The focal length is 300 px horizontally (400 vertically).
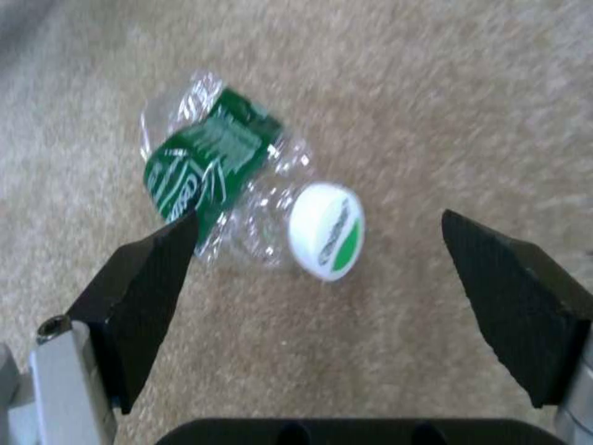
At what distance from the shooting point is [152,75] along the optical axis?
0.922 feet

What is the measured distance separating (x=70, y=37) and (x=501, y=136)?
0.429m

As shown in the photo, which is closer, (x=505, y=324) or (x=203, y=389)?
(x=505, y=324)

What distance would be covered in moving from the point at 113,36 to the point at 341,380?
343mm

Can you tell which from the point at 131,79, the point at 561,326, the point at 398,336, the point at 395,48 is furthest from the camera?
the point at 131,79

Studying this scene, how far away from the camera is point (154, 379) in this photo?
197 mm

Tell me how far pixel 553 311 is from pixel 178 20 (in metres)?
0.337

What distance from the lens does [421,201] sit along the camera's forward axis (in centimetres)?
18.9

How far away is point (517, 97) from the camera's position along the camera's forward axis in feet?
0.639

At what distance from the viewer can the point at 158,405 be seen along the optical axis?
191mm

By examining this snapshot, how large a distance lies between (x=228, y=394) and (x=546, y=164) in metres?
0.219

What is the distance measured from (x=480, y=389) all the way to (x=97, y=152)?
0.311m

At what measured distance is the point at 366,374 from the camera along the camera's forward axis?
0.554 ft

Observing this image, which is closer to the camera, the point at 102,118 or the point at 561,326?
the point at 561,326

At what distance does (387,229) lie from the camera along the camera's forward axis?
0.621ft

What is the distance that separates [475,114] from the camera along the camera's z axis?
0.198 metres

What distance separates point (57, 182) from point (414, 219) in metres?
0.294

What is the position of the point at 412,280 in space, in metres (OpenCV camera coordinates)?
(0.069, 0.025, 0.177)

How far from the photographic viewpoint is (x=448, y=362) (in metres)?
0.161

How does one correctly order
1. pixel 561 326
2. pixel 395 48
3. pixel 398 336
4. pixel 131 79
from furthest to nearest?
1. pixel 131 79
2. pixel 395 48
3. pixel 398 336
4. pixel 561 326

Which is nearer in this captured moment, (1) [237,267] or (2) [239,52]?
(1) [237,267]

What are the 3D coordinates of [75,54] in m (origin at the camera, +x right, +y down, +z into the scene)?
(-0.240, -0.137, 0.322)

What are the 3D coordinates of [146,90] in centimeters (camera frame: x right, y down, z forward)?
(-13.9, -9.2, 27.6)
